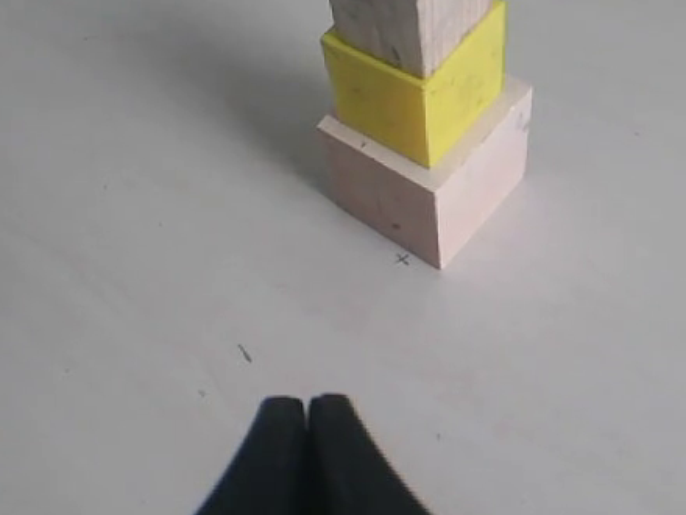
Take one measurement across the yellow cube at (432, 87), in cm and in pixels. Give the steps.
True size ≈ 8.4 cm
Edge pixels: (336, 106), (505, 74)
Size in the image = √((505 - 336)² + (106 - 74)²) = 172 px
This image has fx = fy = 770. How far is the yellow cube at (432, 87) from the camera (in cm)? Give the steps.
Depth = focal length · true size / size in the image = 770 · 8.4 / 172 = 37.6 cm
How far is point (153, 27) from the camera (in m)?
0.598
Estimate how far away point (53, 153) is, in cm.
55.0
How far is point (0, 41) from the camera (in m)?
0.624
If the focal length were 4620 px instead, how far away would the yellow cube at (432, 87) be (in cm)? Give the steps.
Depth = focal length · true size / size in the image = 4620 · 8.4 / 172 = 225.6 cm
